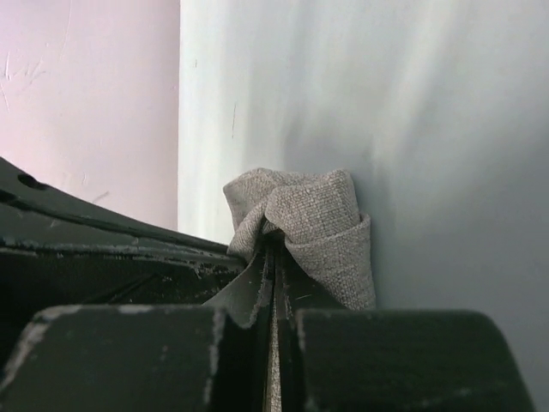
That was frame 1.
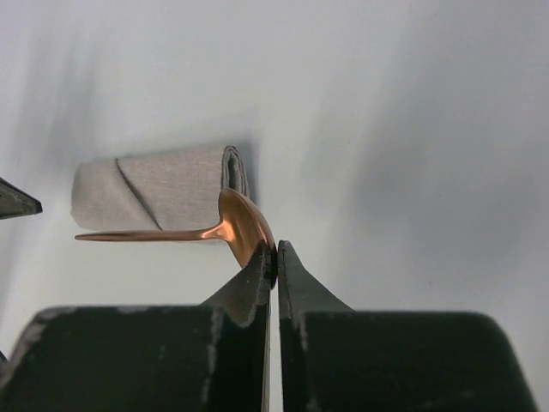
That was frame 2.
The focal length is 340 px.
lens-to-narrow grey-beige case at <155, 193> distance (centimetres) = 35
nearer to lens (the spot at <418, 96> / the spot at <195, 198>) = spot at <418, 96>
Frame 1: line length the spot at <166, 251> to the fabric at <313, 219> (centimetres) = 5
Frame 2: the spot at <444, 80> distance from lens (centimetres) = 24
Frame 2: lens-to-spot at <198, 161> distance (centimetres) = 30
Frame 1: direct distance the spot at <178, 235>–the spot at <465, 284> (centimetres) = 9
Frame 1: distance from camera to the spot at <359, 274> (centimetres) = 11
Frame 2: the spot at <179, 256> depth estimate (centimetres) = 36
